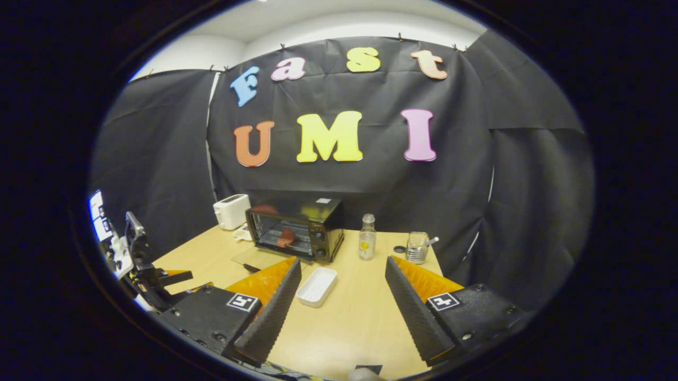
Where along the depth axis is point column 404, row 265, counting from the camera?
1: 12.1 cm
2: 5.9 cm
1

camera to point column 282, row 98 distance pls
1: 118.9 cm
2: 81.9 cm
2

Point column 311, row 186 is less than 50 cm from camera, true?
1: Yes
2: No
2

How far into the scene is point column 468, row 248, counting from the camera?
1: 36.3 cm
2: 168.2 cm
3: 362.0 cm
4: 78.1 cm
4

